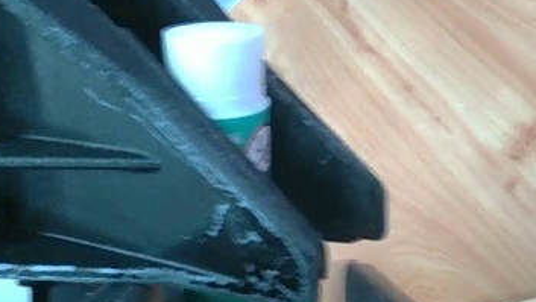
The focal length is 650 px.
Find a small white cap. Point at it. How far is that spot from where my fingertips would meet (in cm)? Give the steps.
Where the fingertips would meet: pixel (224, 274), depth ≈ 14.9 cm
Small white cap: pixel (214, 50), depth ≈ 11.3 cm
Ahead = object depth - fingertip depth = 11.3 - 14.9 = -3.6 cm
Right of the fingertips ≈ 0.0 cm
Down from the fingertips ≈ -4.3 cm
Distance = √(ahead² + right² + down²) = √((-3.6)² + 0.0² + (-4.3)²) = 5.6 cm
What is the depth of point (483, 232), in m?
0.426
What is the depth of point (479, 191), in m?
0.436
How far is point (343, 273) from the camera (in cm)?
48.5
